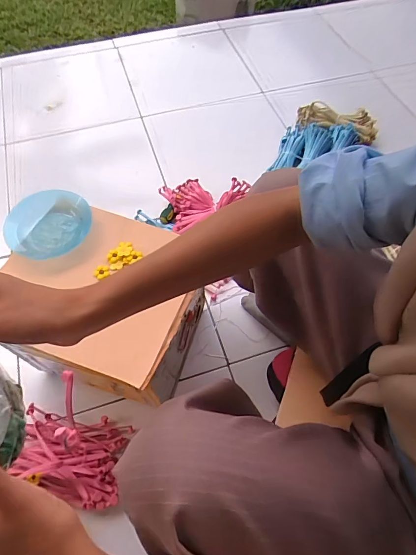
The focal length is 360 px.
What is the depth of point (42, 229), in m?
0.54
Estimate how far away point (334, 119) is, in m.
0.98
